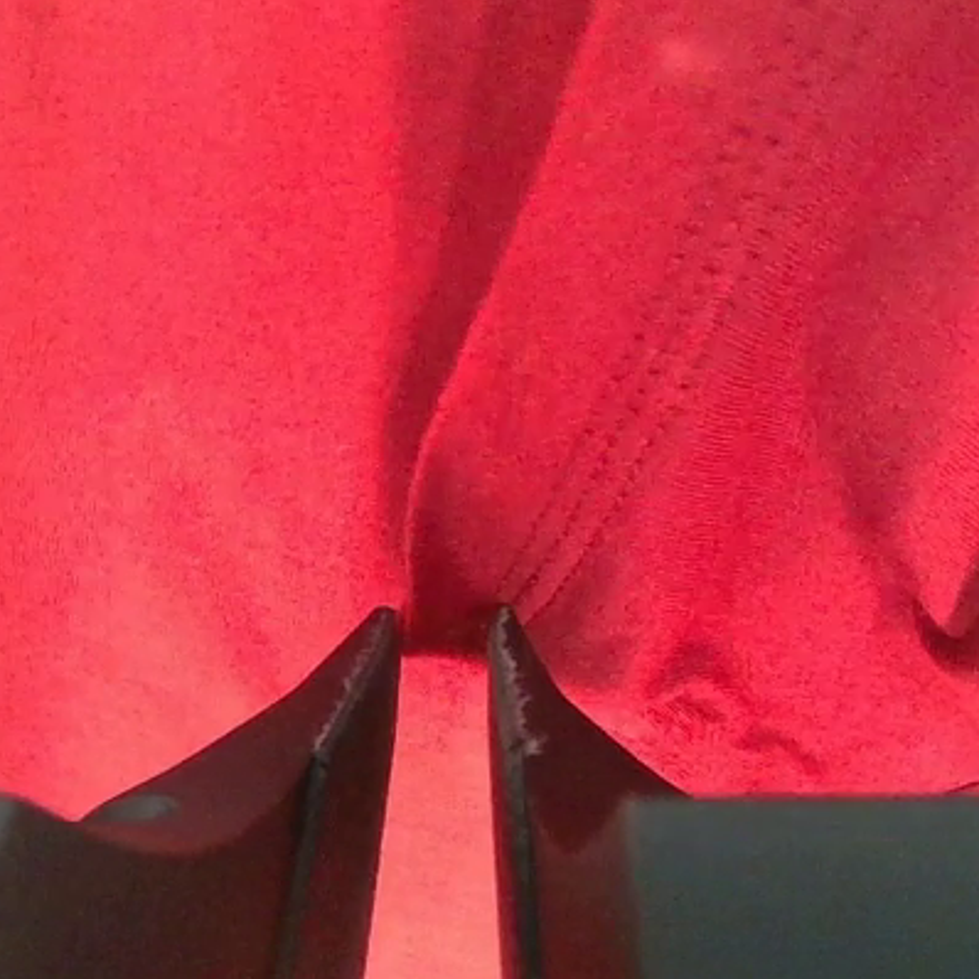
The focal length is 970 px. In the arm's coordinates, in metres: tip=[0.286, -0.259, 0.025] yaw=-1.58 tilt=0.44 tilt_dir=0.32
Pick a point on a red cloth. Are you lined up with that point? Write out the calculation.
Red cloth: pixel (753, 298)
Where the gripper would land: (444, 605)
Error right in the image: about 0.041 m
Error up in the image: about 0.051 m
Image right, in the arm's axes = (cos(yaw), sin(yaw)) = (cos(-1.58), sin(-1.58)) = (-0.009, -1.000)
Image up, in the arm's axes = (-sin(yaw), cos(yaw)) = (1.000, -0.009)
Move = error right * image right + error up * image up = 0.041 * (-0.009, -1.000) + 0.051 * (1.000, -0.009) = (0.051, -0.041) m
Target = tip + move = (0.286, -0.259) + (0.051, -0.041) = (0.337, -0.300) m
Length of the move = sqrt(0.051^2 + (-0.041)^2) = 0.065 m
Lined up (within 0.02 m)? 0.065 >= 0.02, so no
